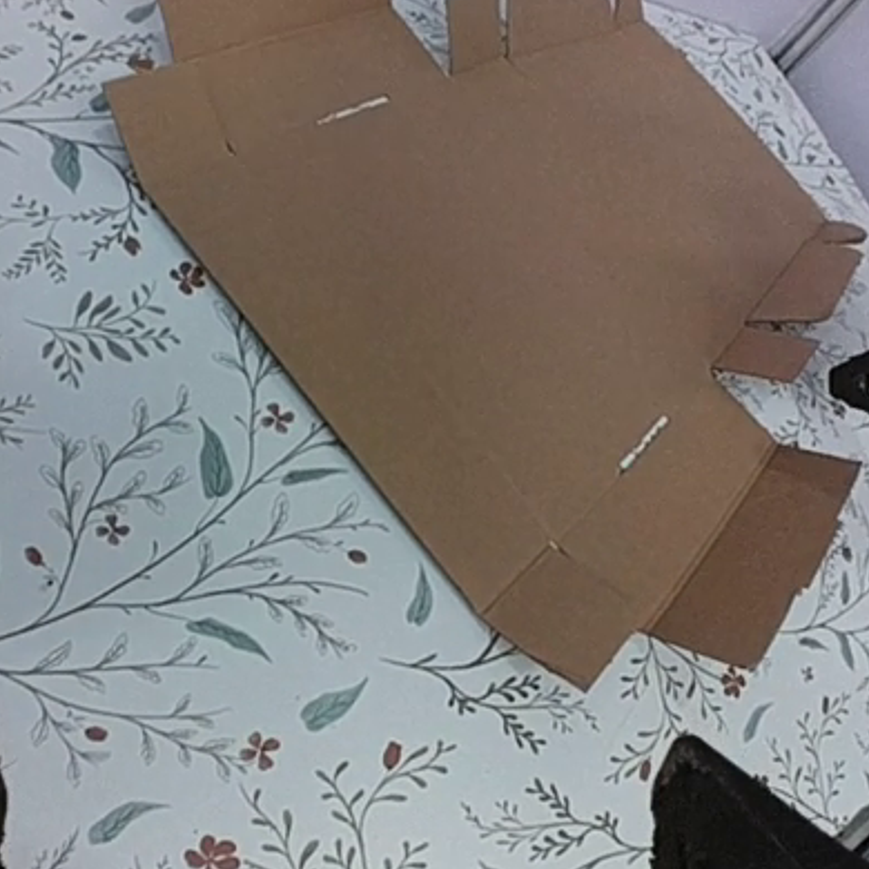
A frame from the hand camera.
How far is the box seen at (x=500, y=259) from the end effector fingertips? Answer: 36.2cm
